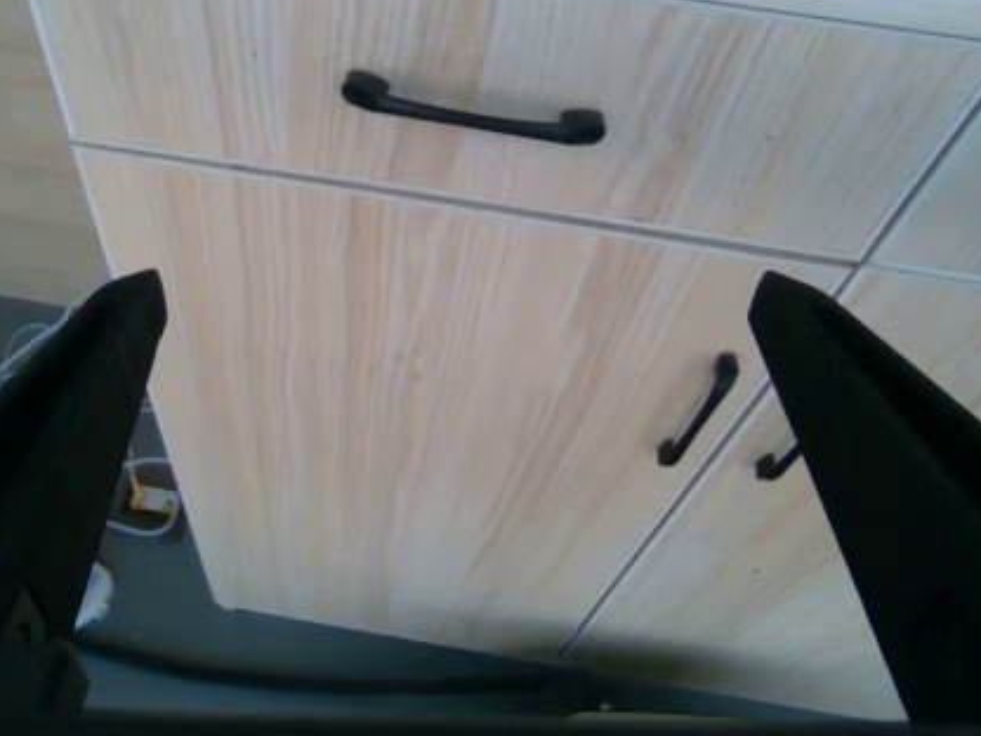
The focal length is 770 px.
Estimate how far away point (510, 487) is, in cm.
65.4
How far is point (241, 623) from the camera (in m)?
0.997
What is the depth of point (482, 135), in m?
0.398
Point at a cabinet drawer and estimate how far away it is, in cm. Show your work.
Pixel: (781, 119)
Opposite edges: (42, 29), (932, 153)
Apparent span = √((932 - 42)² + (153 - 29)²) = 899 px
Physical span ≈ 44.4 cm
Depth = focal length × physical span / apparent span = 770 × 44.4 / 899 = 38.0 cm
